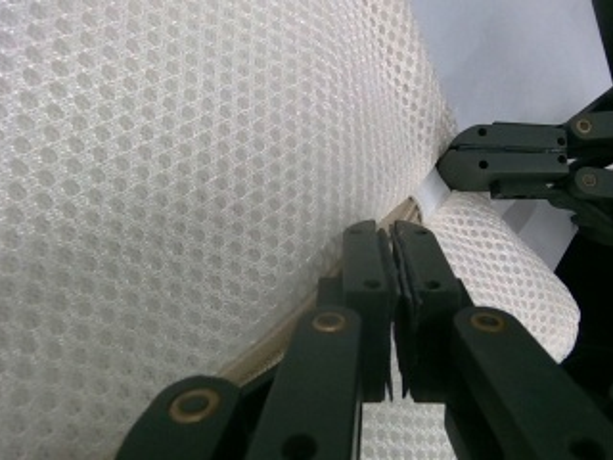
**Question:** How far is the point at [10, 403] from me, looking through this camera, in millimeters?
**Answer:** around 83 mm

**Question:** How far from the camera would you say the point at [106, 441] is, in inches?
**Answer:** around 3.6 in

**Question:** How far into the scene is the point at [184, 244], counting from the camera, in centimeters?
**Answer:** around 9.9 cm

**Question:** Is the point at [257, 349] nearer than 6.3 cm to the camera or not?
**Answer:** no

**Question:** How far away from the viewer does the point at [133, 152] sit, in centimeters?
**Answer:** around 9.4 cm

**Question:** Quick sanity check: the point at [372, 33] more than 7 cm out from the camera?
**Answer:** yes

